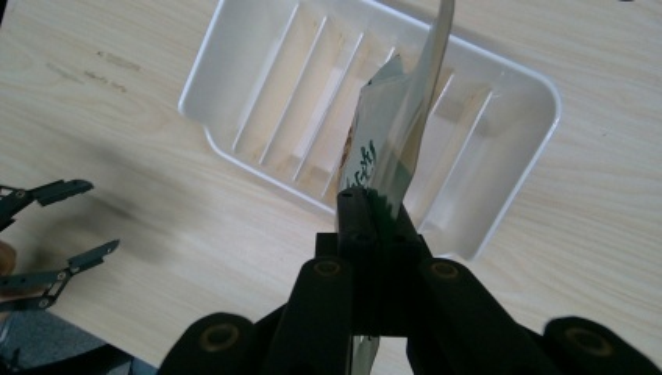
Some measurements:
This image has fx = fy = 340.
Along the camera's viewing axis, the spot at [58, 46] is 14.2 inches out.
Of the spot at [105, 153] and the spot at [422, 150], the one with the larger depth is the spot at [105, 153].
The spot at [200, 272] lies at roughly 13.8 inches from the camera.
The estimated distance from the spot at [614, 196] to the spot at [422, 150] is 6.5 inches.
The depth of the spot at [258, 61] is 11.9 inches.
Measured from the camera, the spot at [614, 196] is 11.3 inches away.
